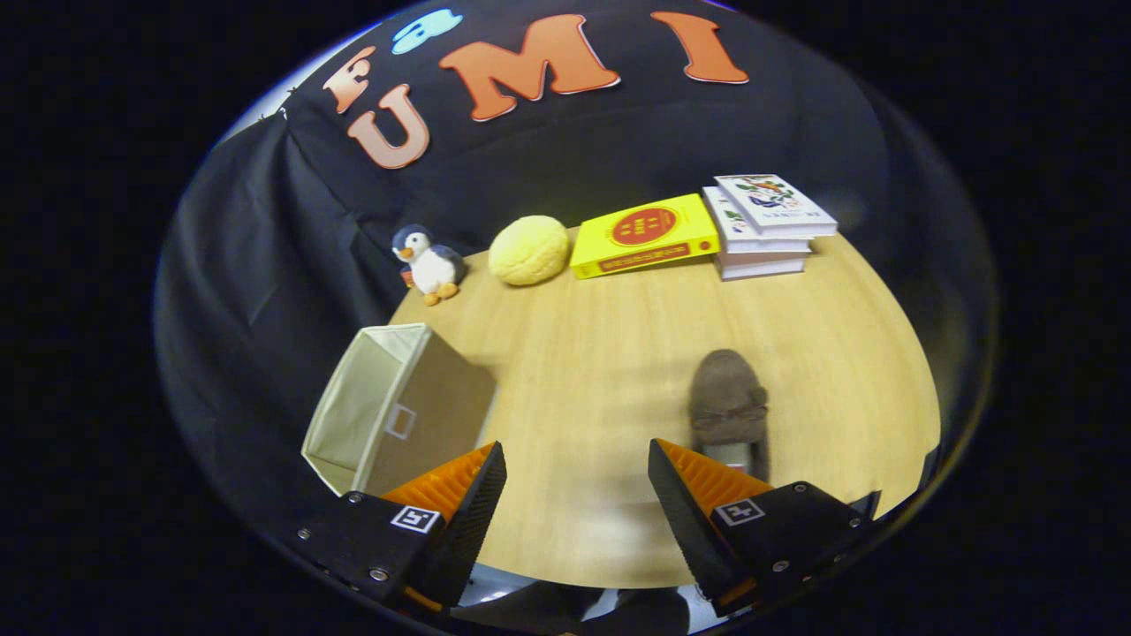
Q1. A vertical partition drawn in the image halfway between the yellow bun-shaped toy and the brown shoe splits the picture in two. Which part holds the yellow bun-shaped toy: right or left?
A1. Left.

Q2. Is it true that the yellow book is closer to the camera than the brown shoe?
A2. No.

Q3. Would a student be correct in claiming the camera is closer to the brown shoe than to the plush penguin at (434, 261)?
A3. Yes.

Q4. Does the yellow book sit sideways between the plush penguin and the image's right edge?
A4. Yes.

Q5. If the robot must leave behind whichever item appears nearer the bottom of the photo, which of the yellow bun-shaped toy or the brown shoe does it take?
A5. The yellow bun-shaped toy.

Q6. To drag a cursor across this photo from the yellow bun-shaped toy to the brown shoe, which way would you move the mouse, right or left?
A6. Right.

